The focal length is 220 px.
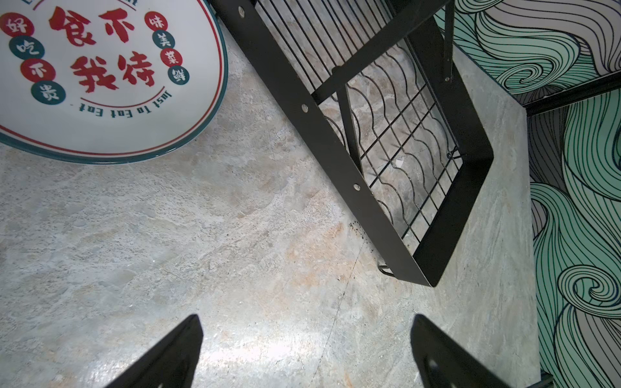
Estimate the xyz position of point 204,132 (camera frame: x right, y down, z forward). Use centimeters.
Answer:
(-10.5, -6.4, 22.4)

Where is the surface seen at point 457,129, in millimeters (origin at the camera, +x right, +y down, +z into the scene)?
(276, -119, 398)

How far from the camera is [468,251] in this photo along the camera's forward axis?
44.3 centimetres

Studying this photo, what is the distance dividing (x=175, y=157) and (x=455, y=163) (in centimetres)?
44.7

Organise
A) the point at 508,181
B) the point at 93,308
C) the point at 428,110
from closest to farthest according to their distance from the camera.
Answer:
the point at 93,308 < the point at 428,110 < the point at 508,181

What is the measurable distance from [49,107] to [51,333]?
16.1 centimetres

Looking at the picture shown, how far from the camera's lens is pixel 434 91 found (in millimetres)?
384

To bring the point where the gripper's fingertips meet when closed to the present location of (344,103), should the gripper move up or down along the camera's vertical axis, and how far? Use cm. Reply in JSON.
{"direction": "up", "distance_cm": 12.9}

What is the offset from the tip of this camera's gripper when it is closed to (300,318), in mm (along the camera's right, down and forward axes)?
(-6, 80, 162)

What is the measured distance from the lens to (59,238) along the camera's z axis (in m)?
0.168

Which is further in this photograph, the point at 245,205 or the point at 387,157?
the point at 387,157

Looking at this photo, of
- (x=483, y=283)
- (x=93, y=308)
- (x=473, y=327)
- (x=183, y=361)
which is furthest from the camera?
(x=483, y=283)

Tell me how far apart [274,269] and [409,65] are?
0.384 m

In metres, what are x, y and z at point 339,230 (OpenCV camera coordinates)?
(0.044, 0.040, 0.294)

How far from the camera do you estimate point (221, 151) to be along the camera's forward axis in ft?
0.753

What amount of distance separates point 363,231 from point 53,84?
34.0 cm

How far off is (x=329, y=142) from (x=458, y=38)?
552 mm

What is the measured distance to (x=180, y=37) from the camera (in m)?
0.215

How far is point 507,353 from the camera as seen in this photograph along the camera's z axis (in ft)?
1.585

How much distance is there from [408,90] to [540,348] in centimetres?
77.9

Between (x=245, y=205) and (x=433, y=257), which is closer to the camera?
(x=245, y=205)

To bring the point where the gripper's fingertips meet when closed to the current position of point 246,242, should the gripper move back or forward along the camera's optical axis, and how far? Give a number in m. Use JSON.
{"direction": "forward", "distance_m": 0.140}

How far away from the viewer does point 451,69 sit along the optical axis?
0.347 m

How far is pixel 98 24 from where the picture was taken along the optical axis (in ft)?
0.615

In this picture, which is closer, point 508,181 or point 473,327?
point 473,327

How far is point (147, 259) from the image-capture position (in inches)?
7.54

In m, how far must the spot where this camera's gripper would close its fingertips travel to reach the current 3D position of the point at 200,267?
0.155
